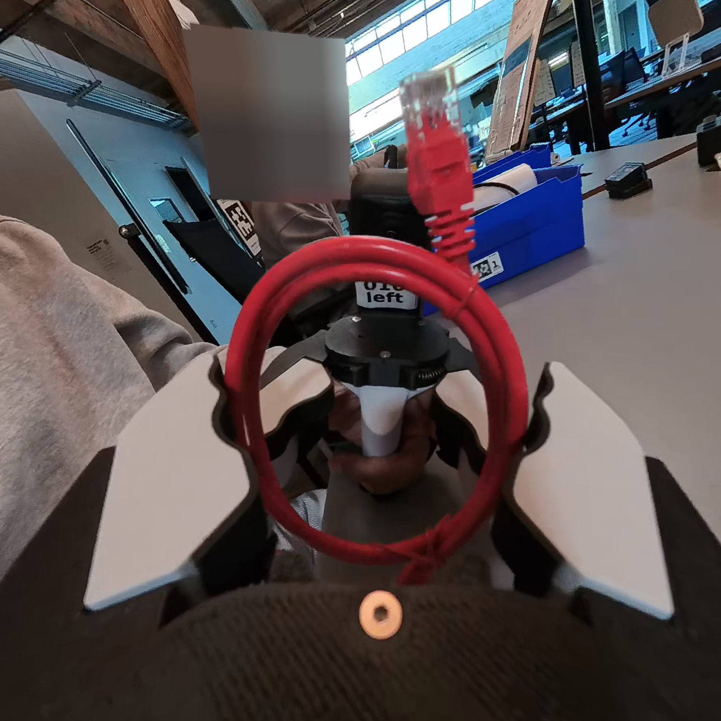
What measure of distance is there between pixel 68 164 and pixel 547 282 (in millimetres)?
4510

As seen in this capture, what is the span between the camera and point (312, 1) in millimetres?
5034

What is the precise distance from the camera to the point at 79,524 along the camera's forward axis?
0.224 ft

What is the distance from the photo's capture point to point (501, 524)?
0.07m

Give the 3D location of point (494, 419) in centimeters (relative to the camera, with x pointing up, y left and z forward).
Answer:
(-1.9, -4.2, 10.7)

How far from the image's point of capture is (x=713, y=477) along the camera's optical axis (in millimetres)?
161

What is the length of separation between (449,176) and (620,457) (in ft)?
0.26

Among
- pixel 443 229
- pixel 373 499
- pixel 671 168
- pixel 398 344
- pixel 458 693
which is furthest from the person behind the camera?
pixel 671 168

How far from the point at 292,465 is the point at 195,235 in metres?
1.13

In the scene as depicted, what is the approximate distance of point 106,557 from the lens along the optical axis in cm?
6.3

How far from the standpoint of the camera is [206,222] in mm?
1281

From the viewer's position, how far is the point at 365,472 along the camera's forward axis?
216 millimetres

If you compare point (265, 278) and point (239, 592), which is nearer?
point (239, 592)

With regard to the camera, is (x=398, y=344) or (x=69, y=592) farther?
(x=398, y=344)

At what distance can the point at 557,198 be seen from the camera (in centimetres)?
43.8

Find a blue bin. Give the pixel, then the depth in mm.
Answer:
(537, 221), 453 mm

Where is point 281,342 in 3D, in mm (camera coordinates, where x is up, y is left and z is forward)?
(54, 233, 1100)

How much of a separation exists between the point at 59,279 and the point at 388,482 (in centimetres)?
34.6
